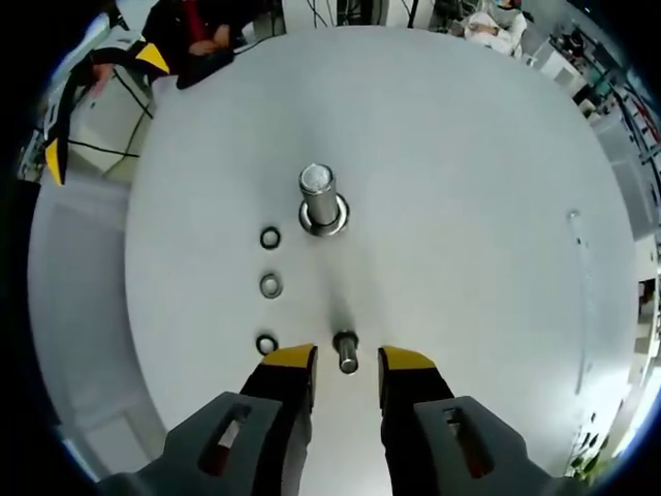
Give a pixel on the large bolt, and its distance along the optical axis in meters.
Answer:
[322, 199], 0.114 meters

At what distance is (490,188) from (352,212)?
14.4 centimetres

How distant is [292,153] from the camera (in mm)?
181

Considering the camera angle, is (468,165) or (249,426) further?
(468,165)

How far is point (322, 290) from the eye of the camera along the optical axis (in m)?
0.16

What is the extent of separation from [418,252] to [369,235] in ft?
0.14

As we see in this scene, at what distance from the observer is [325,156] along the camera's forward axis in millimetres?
180

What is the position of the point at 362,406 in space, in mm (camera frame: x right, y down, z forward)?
(19, 122, 144)

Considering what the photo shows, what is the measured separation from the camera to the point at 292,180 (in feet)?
0.58

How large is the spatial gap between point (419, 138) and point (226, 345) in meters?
0.26

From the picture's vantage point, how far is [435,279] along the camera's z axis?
0.16m

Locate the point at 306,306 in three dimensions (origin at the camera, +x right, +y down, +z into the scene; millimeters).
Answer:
(-24, 39, 159)

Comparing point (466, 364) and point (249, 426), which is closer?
point (249, 426)

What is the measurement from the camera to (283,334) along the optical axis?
15.5 centimetres

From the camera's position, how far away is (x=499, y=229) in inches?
6.56

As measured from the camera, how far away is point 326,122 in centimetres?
18.7

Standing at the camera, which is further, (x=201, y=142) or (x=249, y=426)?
(x=201, y=142)

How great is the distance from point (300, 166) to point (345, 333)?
0.14 m

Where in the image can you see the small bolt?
(346, 350)
